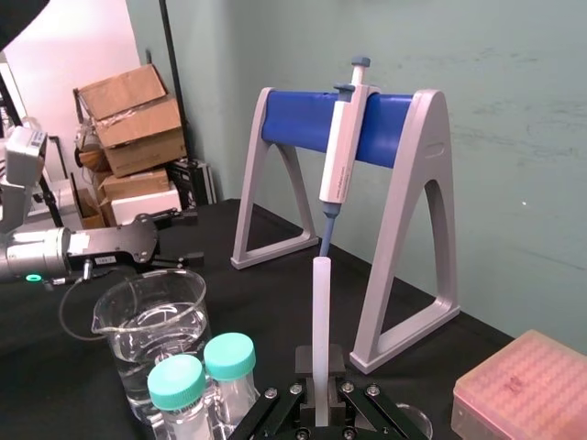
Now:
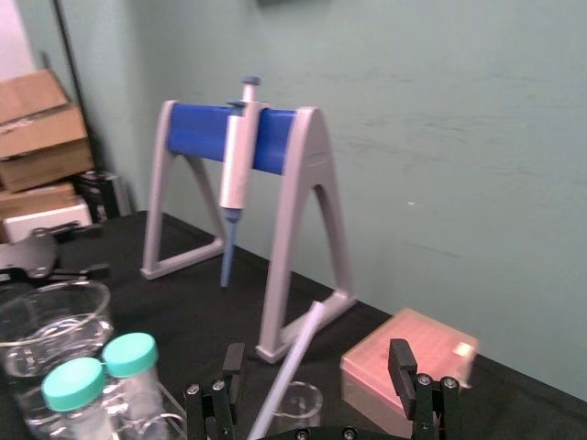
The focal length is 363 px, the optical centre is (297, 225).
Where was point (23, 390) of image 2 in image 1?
[125, 370]
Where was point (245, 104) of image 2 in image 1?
[353, 88]
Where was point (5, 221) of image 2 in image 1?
[112, 203]
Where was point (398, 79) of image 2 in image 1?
[520, 58]
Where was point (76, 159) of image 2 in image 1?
[171, 147]
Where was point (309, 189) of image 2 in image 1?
[422, 184]
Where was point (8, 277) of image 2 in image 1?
[114, 259]
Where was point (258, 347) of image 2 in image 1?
[352, 355]
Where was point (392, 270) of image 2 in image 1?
[493, 278]
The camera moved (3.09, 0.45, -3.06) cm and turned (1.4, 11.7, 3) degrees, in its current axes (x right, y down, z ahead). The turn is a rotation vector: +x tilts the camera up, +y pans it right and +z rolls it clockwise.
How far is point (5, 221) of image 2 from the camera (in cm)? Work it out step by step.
Same point in image 1: (112, 203)
Lens distortion: small
Without the rotation = (112, 203) rotated by (-1.4, -11.7, -3) degrees = (6, 223)
Parallax in y = 223 - 221 = 2 px, too small to triangulate
Depth ~ 145.9 cm
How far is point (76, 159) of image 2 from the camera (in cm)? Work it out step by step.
Same point in image 1: (171, 147)
Lens distortion: small
Without the rotation = (171, 147) rotated by (-1.4, -11.7, -3) degrees = (77, 158)
Parallax in x = 77 - 76 = 1 px, too small to triangulate
Depth ~ 164.2 cm
